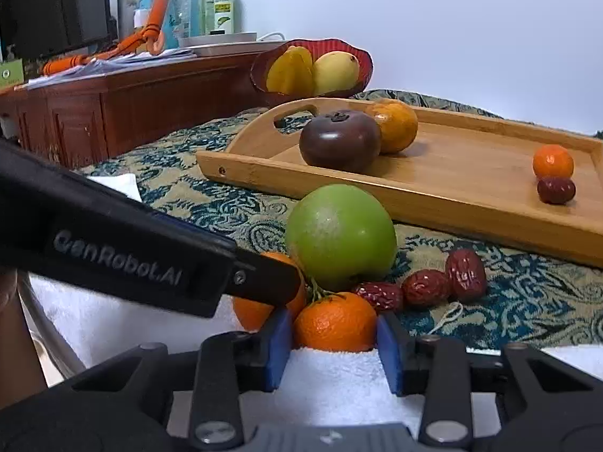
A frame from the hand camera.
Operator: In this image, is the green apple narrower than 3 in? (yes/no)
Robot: Yes.
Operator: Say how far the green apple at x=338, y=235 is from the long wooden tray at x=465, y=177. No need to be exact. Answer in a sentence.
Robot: Measured point to point, the green apple at x=338, y=235 and the long wooden tray at x=465, y=177 are 7 in apart.
